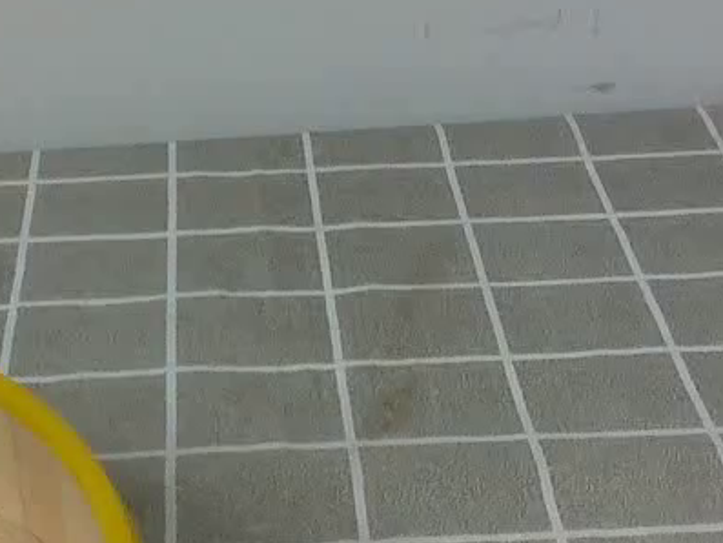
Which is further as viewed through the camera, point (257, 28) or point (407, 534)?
point (257, 28)

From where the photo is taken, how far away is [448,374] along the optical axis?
0.39m

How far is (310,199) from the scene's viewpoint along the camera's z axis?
18.27 inches

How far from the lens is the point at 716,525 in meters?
0.35

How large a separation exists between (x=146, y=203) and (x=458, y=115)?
0.338 ft

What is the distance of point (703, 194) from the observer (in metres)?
0.46

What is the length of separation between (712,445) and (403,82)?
0.562 feet

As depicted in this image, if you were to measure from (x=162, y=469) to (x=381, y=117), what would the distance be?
0.17 meters

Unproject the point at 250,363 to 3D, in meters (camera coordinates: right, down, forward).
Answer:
(-0.027, 0.022, 0.397)

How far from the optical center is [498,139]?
49.3 centimetres

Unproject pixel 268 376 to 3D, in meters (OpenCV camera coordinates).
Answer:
(-0.022, 0.025, 0.392)

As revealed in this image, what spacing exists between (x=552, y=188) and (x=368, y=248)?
2.34 inches

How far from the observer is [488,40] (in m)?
0.49

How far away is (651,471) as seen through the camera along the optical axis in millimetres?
363

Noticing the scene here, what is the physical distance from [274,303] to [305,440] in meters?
0.06

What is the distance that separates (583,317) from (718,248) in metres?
0.05

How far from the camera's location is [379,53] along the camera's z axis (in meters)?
0.49

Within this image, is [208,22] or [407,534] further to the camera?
[208,22]

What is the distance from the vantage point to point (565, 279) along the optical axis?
42.7cm

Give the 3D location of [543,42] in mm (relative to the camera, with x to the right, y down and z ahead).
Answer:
(53, -67, 496)

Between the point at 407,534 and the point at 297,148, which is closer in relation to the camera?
the point at 407,534
